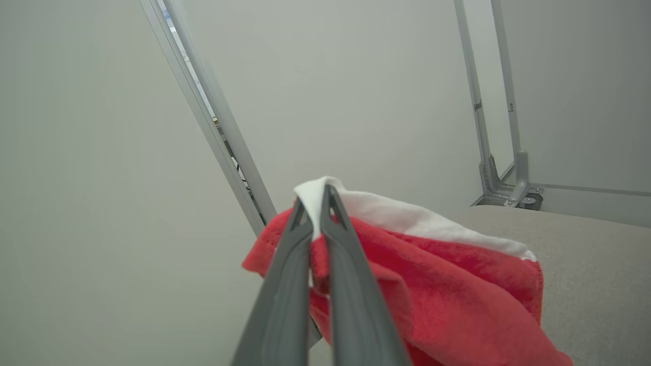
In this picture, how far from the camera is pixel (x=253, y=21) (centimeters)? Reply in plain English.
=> The camera is separated from pixel (x=253, y=21) by 51.6 cm.
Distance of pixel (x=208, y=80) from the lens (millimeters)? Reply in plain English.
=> Along the camera's viewing axis, pixel (x=208, y=80) is 488 mm out.
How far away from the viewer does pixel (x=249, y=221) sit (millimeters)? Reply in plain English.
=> Pixel (x=249, y=221) appears at a camera distance of 580 mm.
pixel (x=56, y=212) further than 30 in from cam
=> no
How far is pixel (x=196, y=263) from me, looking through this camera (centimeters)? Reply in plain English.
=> Pixel (x=196, y=263) sits 56.5 cm from the camera.
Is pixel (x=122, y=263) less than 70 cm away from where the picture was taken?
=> yes
